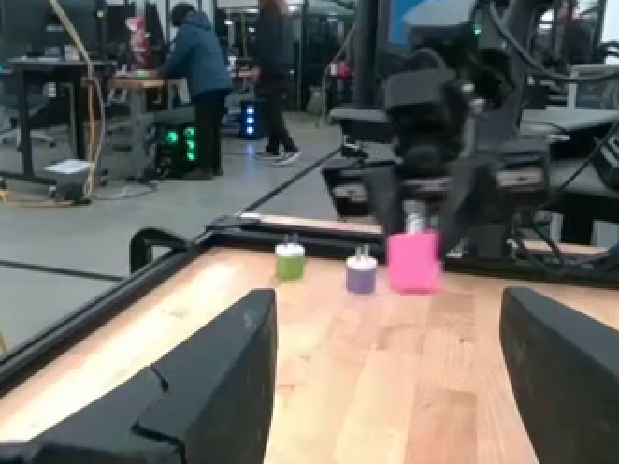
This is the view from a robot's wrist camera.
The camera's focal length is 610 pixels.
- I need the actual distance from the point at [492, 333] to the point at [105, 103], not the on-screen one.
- About 16.0 feet.
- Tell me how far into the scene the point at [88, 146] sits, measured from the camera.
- About 16.3 feet.
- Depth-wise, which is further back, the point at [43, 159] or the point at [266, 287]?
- The point at [43, 159].
